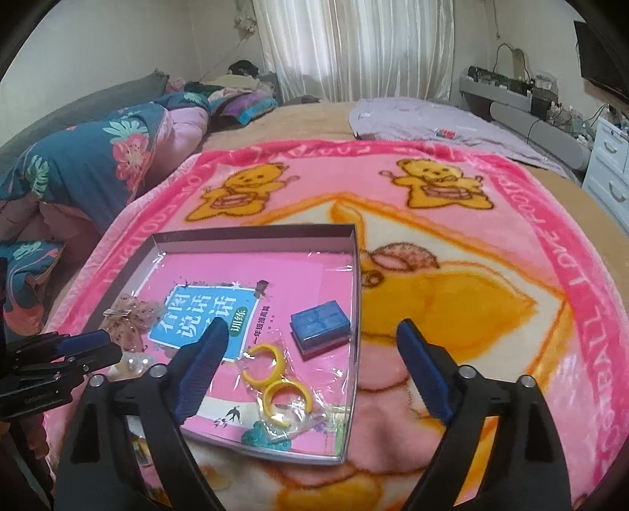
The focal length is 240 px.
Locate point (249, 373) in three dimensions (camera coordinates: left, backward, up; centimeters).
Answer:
(5.2, -18.2, -9.7)

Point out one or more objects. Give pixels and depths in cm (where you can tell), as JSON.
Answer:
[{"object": "pink bear-print blanket", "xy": [452, 275], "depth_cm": 23.3}, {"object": "small blue box", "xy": [320, 328], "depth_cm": 18.2}, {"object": "teal charm", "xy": [267, 436], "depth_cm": 14.1}, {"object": "floral quilt", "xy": [91, 173]}]

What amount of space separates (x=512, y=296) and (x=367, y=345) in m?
0.17

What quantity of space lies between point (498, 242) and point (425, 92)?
2.60 meters

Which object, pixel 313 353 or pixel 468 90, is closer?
pixel 313 353

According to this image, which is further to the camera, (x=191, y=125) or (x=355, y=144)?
(x=191, y=125)

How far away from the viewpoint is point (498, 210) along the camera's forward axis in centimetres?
30.5

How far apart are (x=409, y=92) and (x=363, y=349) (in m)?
2.73

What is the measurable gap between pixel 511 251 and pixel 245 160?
581 mm

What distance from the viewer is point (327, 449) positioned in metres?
0.13

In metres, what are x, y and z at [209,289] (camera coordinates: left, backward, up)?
(0.118, -0.260, -0.036)

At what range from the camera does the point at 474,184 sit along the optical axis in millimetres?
370

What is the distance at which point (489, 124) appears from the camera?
0.80 m

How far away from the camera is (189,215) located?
15.97 inches

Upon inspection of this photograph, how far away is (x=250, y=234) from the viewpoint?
28.9 cm

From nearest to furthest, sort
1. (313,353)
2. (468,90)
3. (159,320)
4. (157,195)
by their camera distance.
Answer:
(313,353) < (159,320) < (157,195) < (468,90)

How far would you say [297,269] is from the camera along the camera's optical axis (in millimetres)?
269

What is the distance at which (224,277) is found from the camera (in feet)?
0.90
